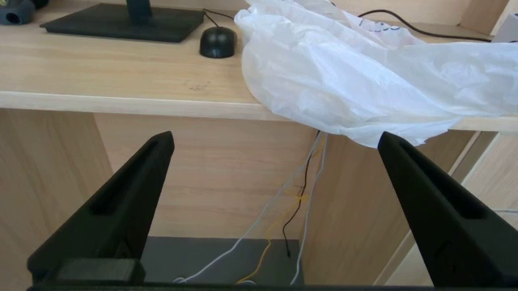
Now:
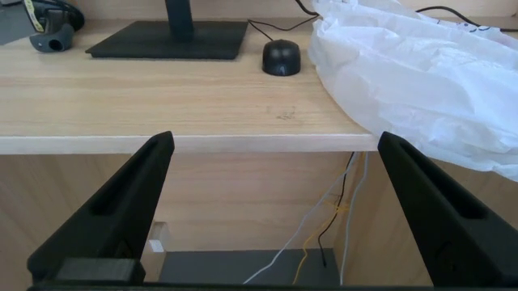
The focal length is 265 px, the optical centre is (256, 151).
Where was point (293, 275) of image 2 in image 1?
[255, 264]
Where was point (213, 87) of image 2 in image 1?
[146, 63]
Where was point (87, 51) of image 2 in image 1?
[41, 25]
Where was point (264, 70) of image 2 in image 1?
[200, 52]
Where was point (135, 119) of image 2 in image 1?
[66, 82]
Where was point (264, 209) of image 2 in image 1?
[230, 197]
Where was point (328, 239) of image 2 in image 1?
[292, 230]
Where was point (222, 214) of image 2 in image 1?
[189, 200]
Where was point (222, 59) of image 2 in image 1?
[168, 41]
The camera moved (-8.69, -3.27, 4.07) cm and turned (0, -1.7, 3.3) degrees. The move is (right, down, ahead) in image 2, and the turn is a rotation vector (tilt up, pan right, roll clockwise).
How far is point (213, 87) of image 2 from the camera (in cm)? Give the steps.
Match in image 1: (146, 63)
Lens distortion: small
Without the rotation = (146, 63) rotated by (0, 1.7, -3.3) degrees = (150, 70)
Disparity in x = 150 - 213 = -63 px
Pixels from centre = 150 - 256 = -106 px
Depth = (focal length × move right - pixels from centre × move ahead) / disparity = (265 × (-8.69) - (-106) × 4.07) / (-63) = (-2302.85 - (-431.42)) / (-63) = -1871.43 / (-63) = 29.7 cm
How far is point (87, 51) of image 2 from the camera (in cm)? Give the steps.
Match in image 1: (41, 25)
Lens distortion: small
Without the rotation = (41, 25) rotated by (0, 1.7, -3.3) degrees = (47, 40)
Disparity in x = 47 - 87 = -40 px
Pixels from centre = 47 - 256 = -209 px
Depth = (focal length × move right - pixels from centre × move ahead) / disparity = (265 × (-8.69) - (-209) × 4.07) / (-40) = (-2302.85 - (-850.63)) / (-40) = -1452.22 / (-40) = 36.3 cm
